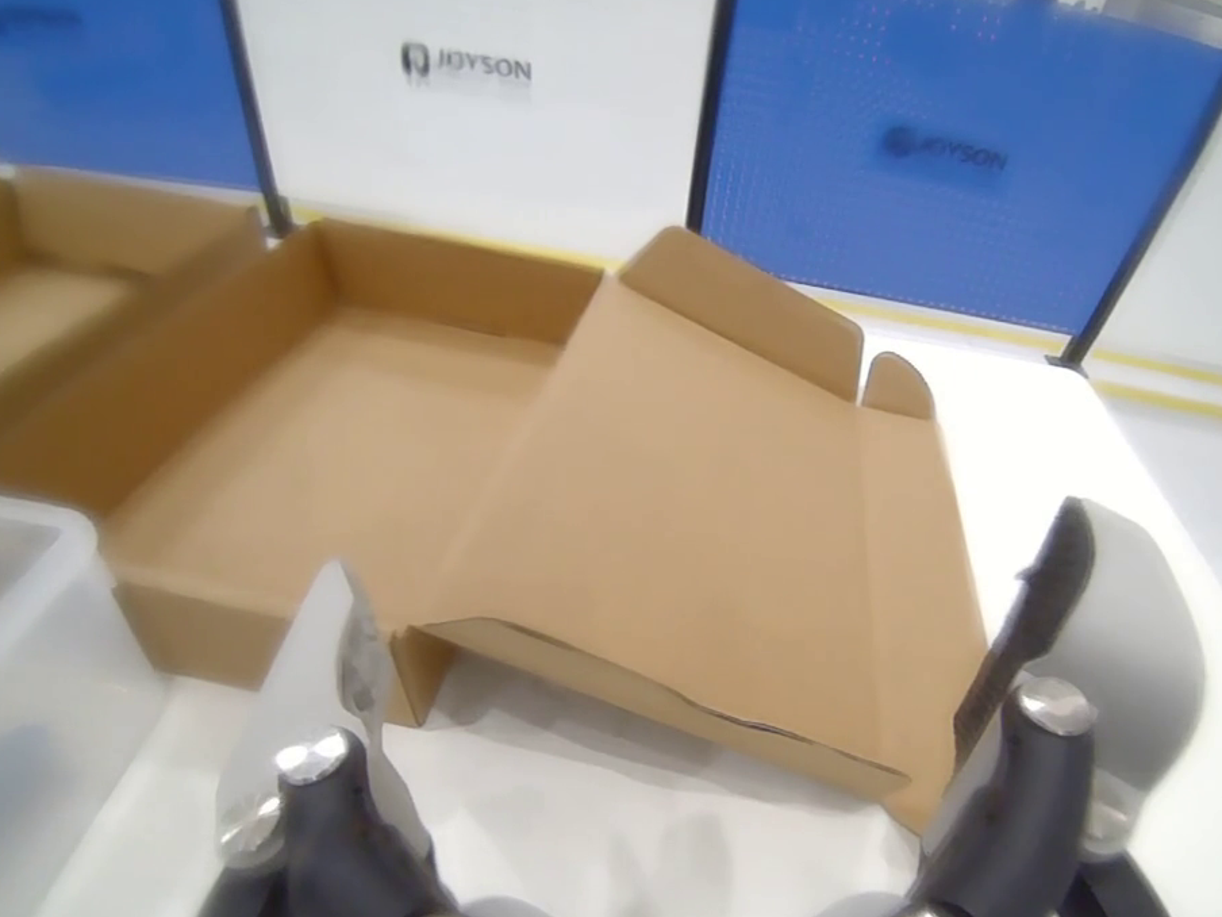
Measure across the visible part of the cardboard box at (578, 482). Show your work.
Real span ≈ 48.8 cm
Edge pixels: (78, 378), (967, 563)
Span in the image = √((967 - 78)² + (563 - 378)²) = 908 px
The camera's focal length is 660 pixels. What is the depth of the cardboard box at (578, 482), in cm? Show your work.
Depth = focal length × real span / span in the image = 660 × 48.8 / 908 = 35.5 cm
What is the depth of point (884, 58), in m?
1.90
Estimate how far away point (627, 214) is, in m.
2.27
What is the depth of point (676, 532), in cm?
32.1
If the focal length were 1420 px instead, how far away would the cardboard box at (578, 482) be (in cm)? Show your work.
Depth = focal length × real span / span in the image = 1420 × 48.8 / 908 = 76.3 cm
